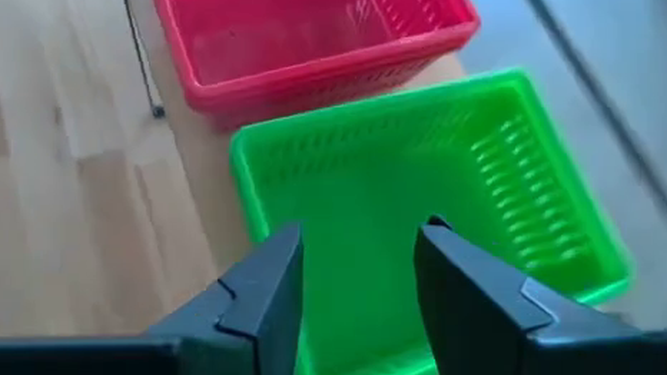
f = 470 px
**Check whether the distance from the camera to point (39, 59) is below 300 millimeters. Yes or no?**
no

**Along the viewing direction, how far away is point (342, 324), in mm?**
247 millimeters

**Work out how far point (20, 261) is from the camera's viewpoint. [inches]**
13.7 inches

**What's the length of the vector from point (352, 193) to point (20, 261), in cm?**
26.7 centimeters

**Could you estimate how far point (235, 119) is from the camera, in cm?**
23.5 centimeters

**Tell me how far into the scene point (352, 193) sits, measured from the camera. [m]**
0.271 meters

